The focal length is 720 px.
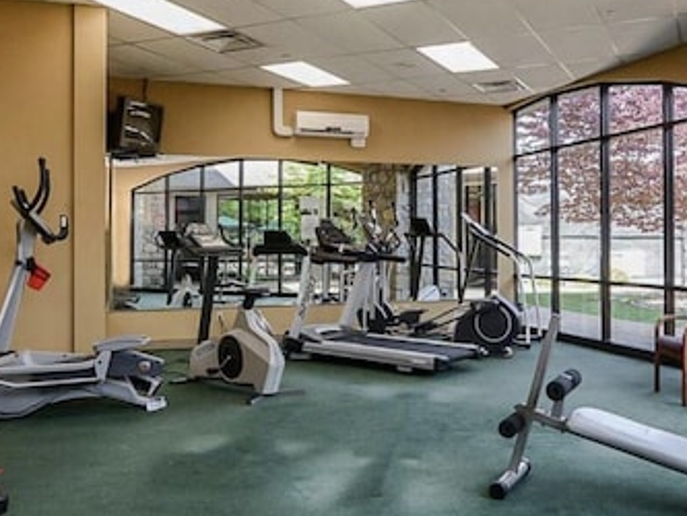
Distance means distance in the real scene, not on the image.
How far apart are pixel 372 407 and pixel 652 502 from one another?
235 cm

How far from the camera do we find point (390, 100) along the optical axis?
8973 millimetres

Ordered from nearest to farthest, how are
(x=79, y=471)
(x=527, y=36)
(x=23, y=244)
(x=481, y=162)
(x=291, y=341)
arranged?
(x=79, y=471)
(x=23, y=244)
(x=527, y=36)
(x=291, y=341)
(x=481, y=162)

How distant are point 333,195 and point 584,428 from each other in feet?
19.5

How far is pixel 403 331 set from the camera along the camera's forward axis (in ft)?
25.7

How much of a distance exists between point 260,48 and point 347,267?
263cm

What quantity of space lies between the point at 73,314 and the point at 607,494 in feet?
13.8

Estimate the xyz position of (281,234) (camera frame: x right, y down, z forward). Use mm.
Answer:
(-597, -237, 7175)

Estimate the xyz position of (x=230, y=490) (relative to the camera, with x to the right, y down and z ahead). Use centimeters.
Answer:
(-55, 114, 360)

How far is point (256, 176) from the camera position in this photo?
352 inches

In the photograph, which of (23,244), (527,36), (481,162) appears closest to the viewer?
(23,244)

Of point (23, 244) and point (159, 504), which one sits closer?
point (159, 504)

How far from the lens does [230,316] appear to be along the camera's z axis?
815 centimetres

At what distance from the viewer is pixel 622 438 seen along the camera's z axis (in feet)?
10.7

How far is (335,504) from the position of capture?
132 inches

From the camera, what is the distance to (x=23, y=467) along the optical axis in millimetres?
4057

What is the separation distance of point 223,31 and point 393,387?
3370 millimetres

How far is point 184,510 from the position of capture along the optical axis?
11.0 feet

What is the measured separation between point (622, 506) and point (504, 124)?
6649 mm

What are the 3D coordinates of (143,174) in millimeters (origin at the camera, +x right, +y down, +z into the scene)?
(-2437, -1031, 9036)

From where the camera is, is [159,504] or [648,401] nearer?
[159,504]

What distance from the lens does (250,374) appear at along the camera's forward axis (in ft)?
18.7

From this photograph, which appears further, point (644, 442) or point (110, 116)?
point (110, 116)
